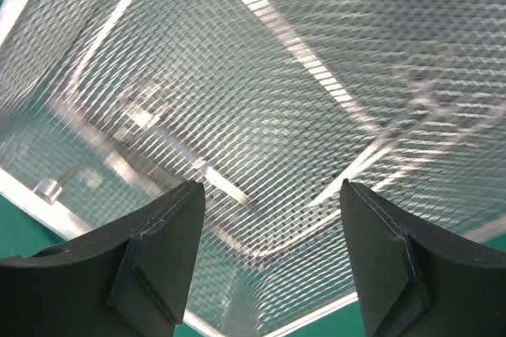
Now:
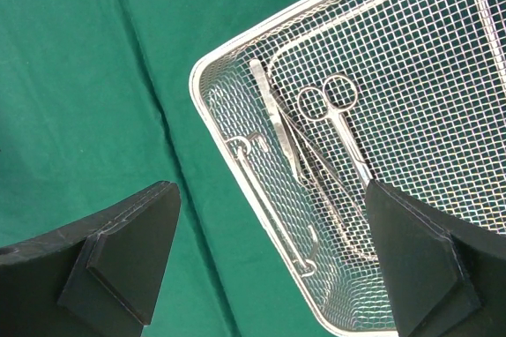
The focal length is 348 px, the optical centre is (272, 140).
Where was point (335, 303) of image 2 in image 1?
[239, 316]
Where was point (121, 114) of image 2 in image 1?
out of view
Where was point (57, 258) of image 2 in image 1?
on the gripper
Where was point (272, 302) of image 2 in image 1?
hidden
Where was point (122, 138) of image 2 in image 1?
out of view
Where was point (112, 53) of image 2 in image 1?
out of view
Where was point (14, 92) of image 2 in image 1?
out of view
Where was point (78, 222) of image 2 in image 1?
on the gripper
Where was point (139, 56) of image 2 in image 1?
out of view
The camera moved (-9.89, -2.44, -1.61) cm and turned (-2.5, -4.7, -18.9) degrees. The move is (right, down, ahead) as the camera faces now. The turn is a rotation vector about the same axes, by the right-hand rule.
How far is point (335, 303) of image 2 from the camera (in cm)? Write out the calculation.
In image 1: (239, 316)
Lens distortion: small
With the camera's turn undone = (239, 316) rotated by (2.5, 4.7, 18.9) degrees = (216, 281)
Shift in x = 216 − 335 = -119 px
Pixels from centre = 216 − 272 = -56 px
Depth = (focal length × move right − pixels from centre × move ahead) / shift = (348 × (-9.89) − (-56) × (-1.61)) / (-119) = (-3441.72 − 90.16) / (-119) = -3531.88 / (-119) = 29.7 cm
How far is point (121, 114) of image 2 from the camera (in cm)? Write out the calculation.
In image 1: out of view, so can't triangulate
Estimated depth ≈ 35.7 cm
